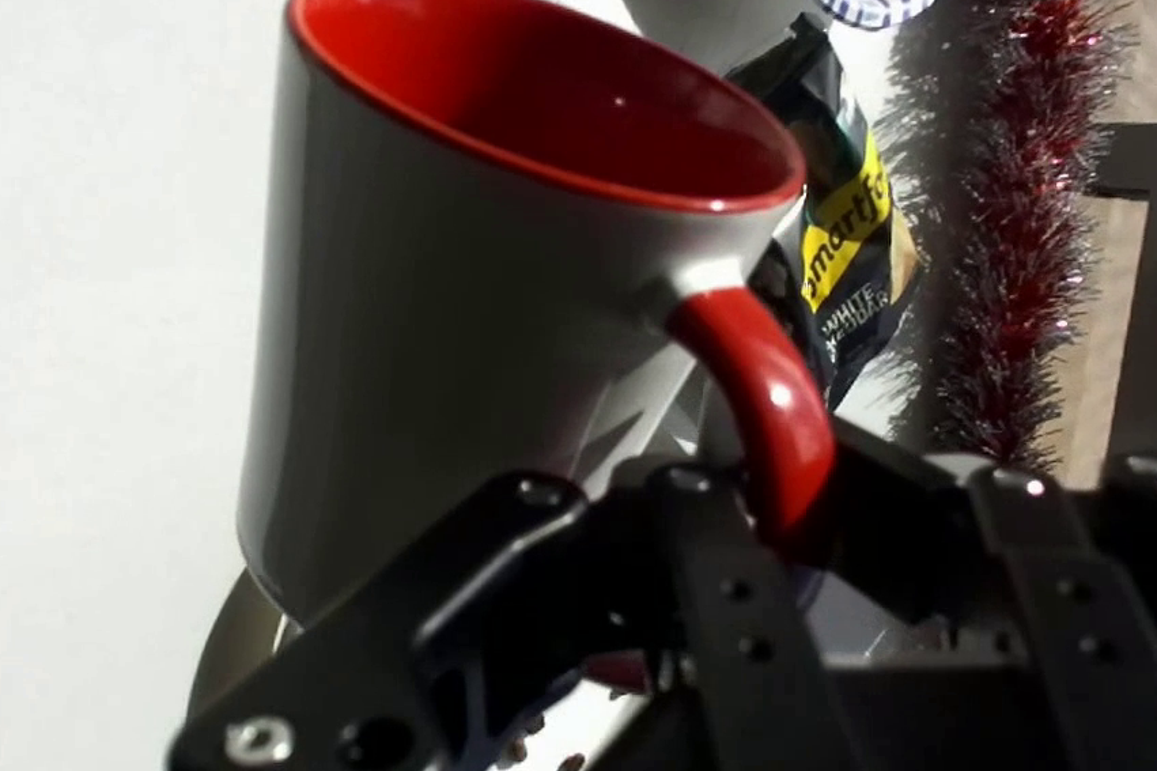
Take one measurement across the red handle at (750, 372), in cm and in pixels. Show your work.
Actual span: about 3.3 cm
Edges: (713, 289), (814, 512)
Span in the image = sqrt((814 - 713)^2 + (512 - 289)^2) = 245 px
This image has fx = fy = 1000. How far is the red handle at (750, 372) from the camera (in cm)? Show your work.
Depth = focal length * actual span / span in the image = 1000 * 3.3 / 245 = 13.5 cm
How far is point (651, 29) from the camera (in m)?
0.411
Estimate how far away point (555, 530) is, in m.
0.118
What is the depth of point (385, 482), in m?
0.154
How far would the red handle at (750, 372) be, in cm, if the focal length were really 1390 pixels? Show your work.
Depth = focal length * actual span / span in the image = 1390 * 3.3 / 245 = 18.7 cm
